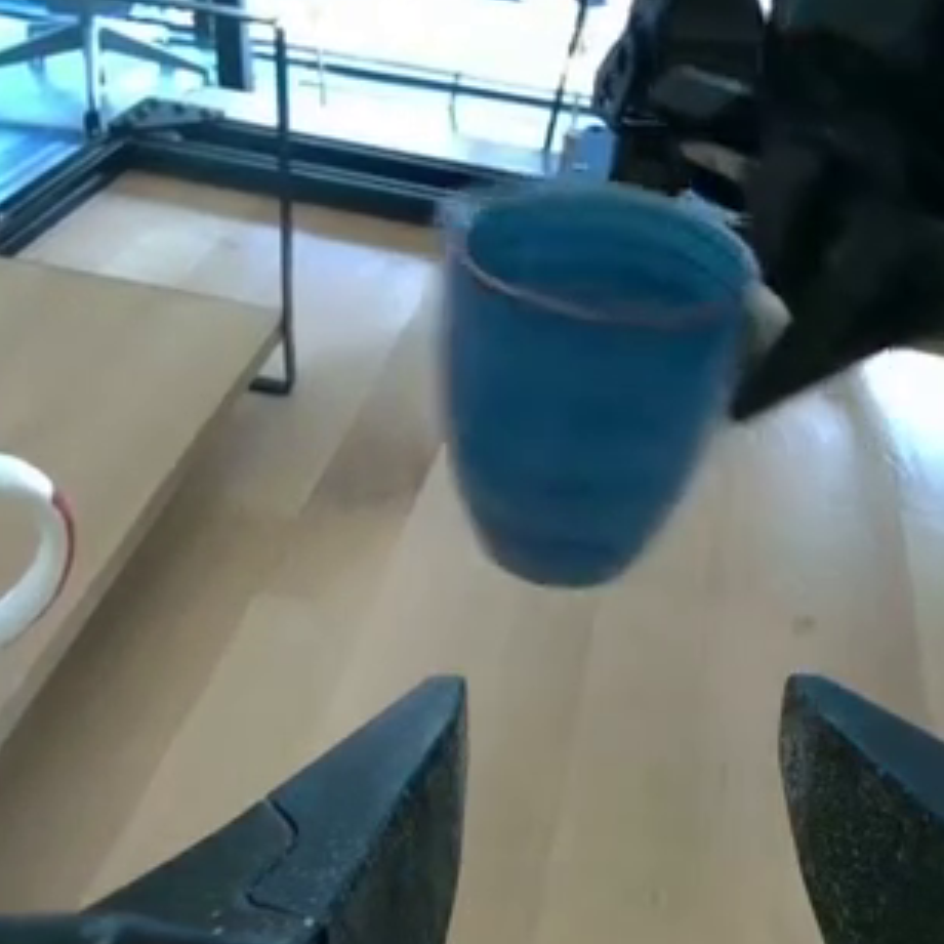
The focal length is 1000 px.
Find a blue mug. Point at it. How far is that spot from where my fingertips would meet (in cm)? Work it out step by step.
Where the fingertips would meet: pixel (620, 713), depth ≈ 11.0 cm
Blue mug: pixel (585, 392), depth ≈ 26.4 cm
Forward = object depth - fingertip depth = 26.4 - 11.0 = 15.4 cm
Right of the fingertips ≈ 0.5 cm
Down from the fingertips ≈ -5.8 cm
Distance = √(forward² + right² + down²) = √(15.4² + 0.5² + (-5.8)²) = 16.5 cm
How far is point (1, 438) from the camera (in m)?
0.401
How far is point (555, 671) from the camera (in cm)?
40.4
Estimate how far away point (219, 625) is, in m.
0.400
